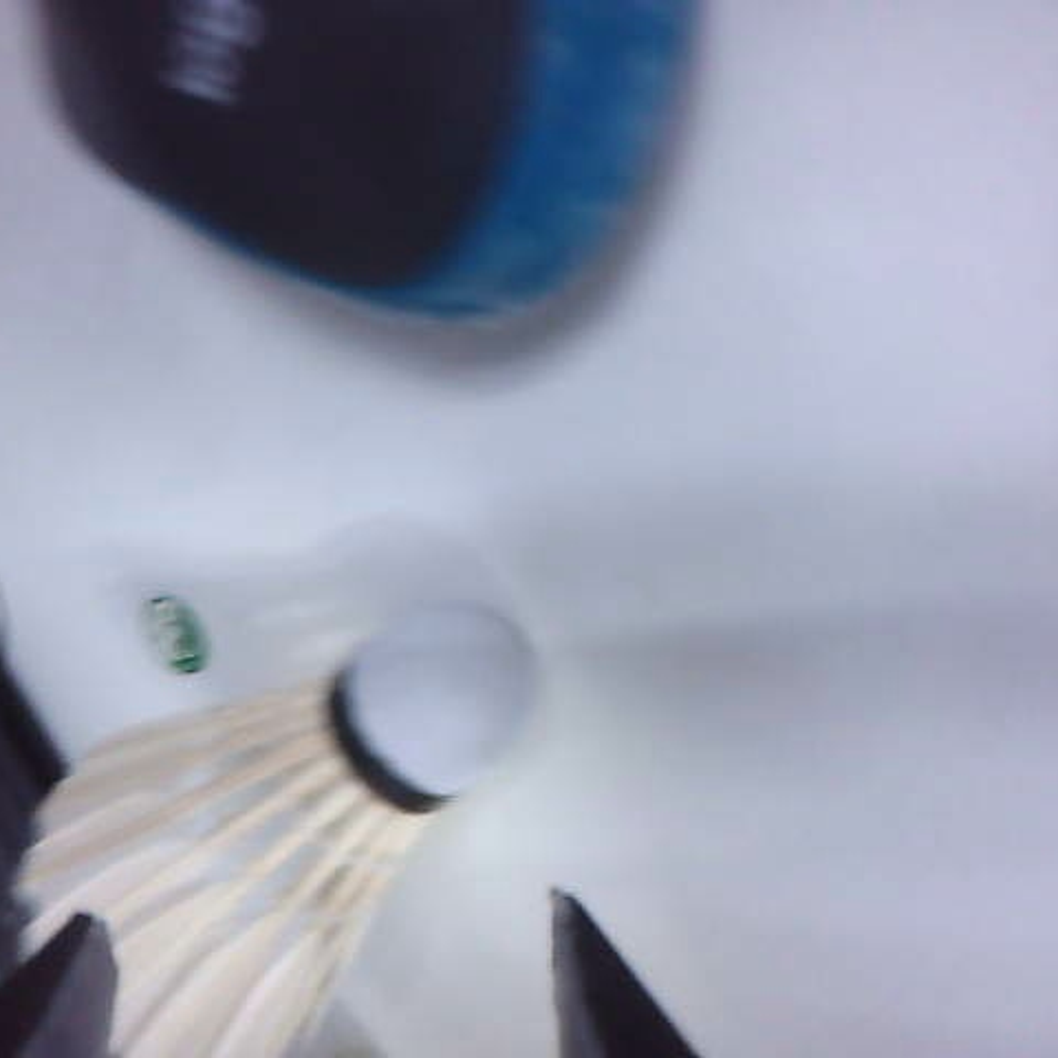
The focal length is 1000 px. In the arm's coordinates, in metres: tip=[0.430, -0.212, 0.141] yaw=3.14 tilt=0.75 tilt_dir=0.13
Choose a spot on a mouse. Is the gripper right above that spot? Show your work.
Mouse: pixel (382, 135)
Where the gripper would land: (657, 651)
Offset right in the image ≈ -0.018 m
Offset up in the image ≈ 0.065 m
Image right, in the arm's axes = (cos(yaw), sin(yaw)) = (cos(3.14), sin(3.14)) = (-1.000, 0.002)
Image up, in the arm's axes = (-sin(yaw), cos(yaw)) = (-0.002, -1.000)
Move = offset right × image right + offset up × image up = -0.018 × (-1.000, 0.002) + 0.065 × (-0.002, -1.000) = (0.018, -0.065) m
Goal = tip + move = (0.430, -0.212) + (0.018, -0.065) = (0.448, -0.277) m
Length of the move = √(0.018² + (-0.065)²) = 0.067 m
Lined up (within 0.02 m)? 0.067 ≥ 0.02, so no
